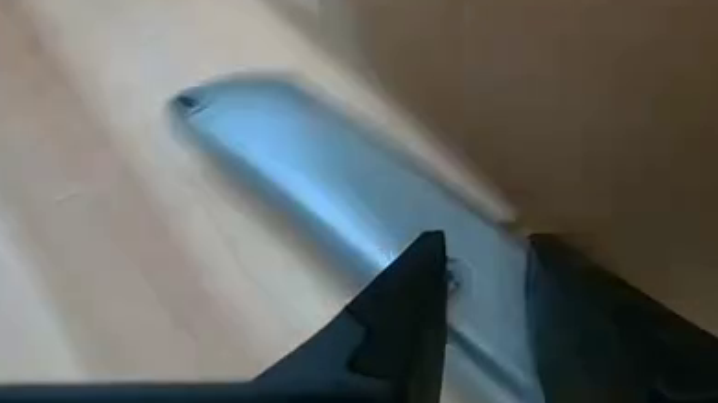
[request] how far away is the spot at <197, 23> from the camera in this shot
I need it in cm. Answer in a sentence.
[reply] The camera is 17.4 cm from the spot at <197, 23>.
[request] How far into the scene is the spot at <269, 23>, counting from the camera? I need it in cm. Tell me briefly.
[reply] 17.0 cm from the camera.
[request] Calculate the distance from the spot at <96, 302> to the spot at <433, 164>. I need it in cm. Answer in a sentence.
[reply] It comes to 8.0 cm.
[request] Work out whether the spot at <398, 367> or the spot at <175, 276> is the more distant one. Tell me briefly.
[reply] The spot at <175, 276>.
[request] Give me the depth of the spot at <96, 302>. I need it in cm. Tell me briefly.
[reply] 13.9 cm.
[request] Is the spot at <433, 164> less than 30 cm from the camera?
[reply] yep
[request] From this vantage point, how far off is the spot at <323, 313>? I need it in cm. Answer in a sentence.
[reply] The camera is 13.2 cm from the spot at <323, 313>.
